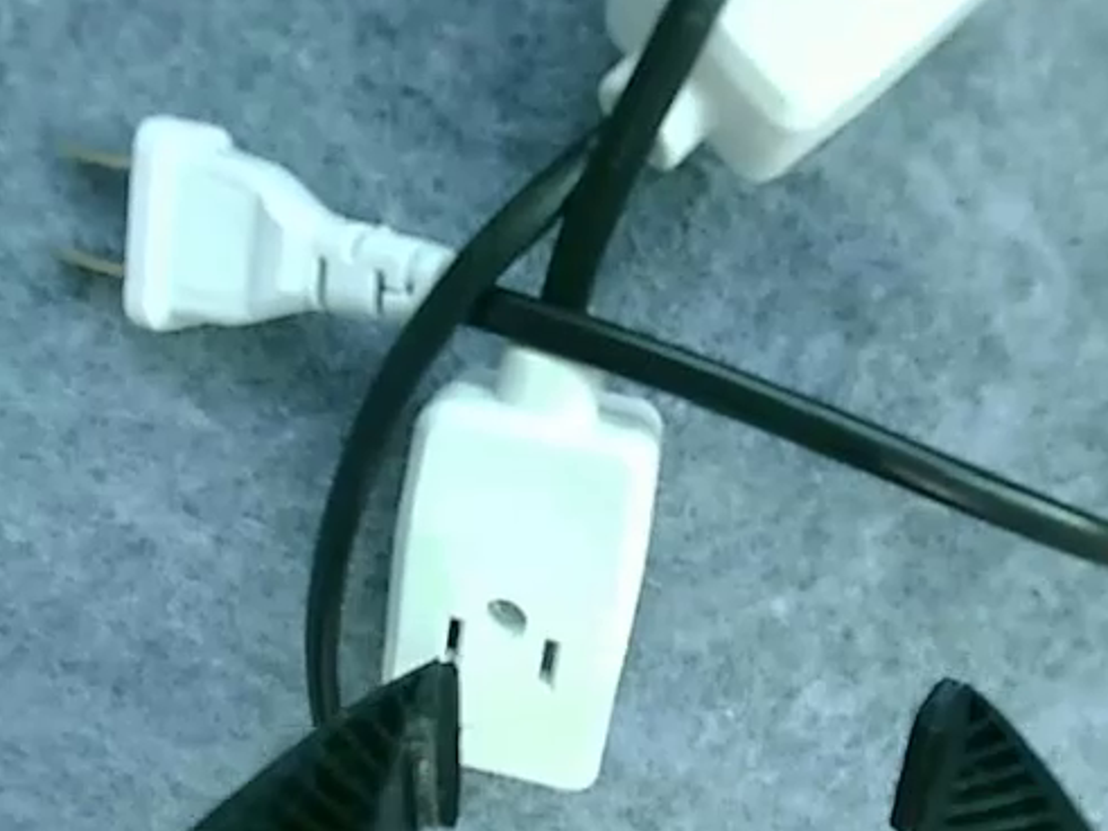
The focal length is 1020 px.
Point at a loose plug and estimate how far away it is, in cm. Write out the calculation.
Location: (229, 226)
Endpoints: (193, 326), (278, 166)
Size in pixels = √((278 − 193)² + (326 − 166)²) = 181 px
Physical size ≈ 2.2 cm
Depth = focal length × physical size ÷ size in pixels = 1020 × 2.2 ÷ 181 = 12.4 cm
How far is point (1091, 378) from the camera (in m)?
0.14
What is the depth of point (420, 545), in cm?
12.7
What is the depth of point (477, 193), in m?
0.13
